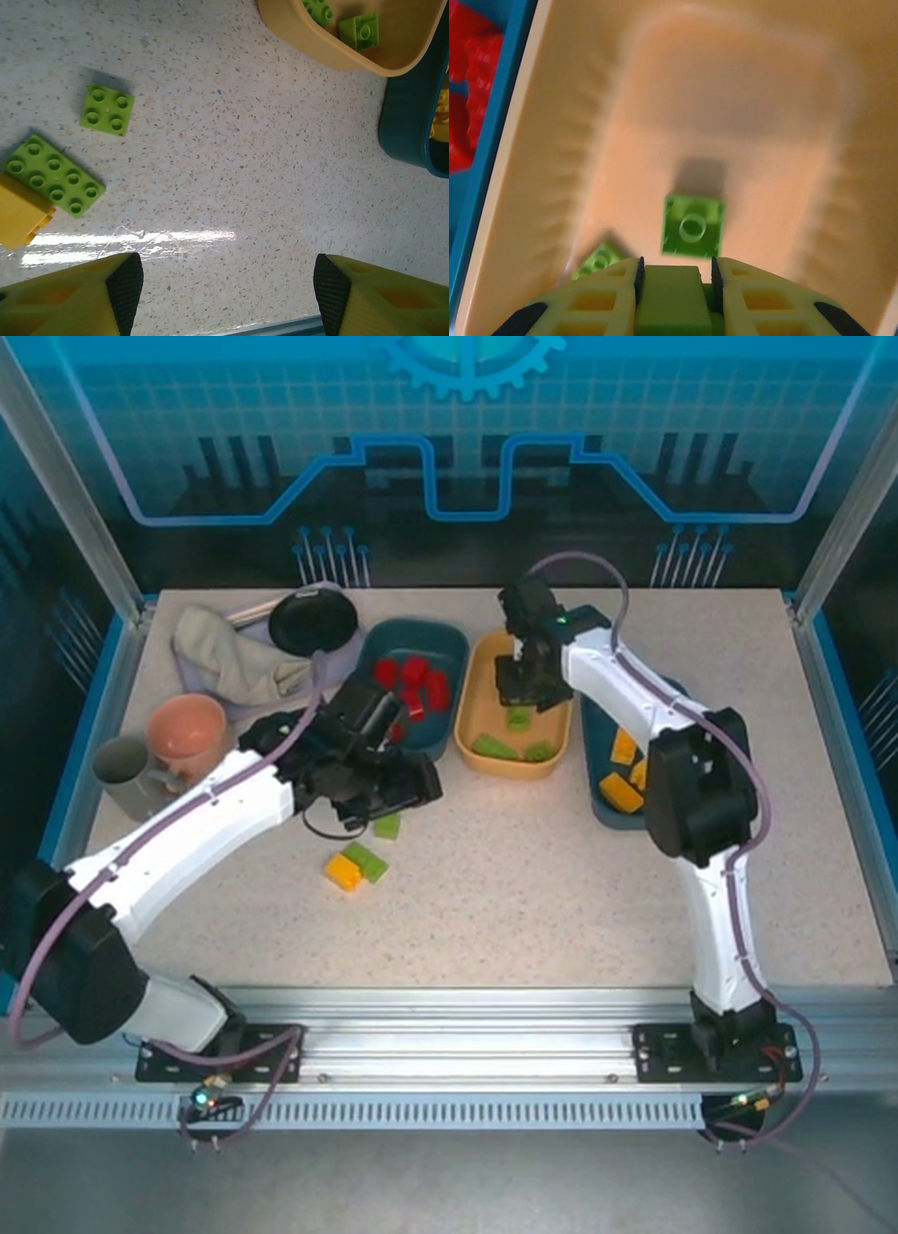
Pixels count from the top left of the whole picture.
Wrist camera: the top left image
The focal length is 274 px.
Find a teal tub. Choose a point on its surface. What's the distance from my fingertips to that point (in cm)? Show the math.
Where the fingertips would meet: pixel (228, 267), depth ≈ 9.3 cm
Teal tub: pixel (410, 133), depth ≈ 28.4 cm
Forward = object depth - fingertip depth = 28.4 - 9.3 = 19.1 cm
Right of the fingertips ≈ 19.4 cm
Down from the fingertips ≈ -7.0 cm
Distance = √(forward² + right² + down²) = √(19.1² + 19.4² + (-7.0)²) = 28.1 cm
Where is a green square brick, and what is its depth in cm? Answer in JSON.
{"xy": [107, 108], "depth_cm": 19.3}
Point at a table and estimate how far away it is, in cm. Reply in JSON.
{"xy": [232, 140], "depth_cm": 25.8}
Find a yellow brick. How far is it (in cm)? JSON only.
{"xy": [21, 212], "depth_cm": 17.5}
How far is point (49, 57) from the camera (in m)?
0.189
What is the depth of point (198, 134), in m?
0.243
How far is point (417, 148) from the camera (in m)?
0.280
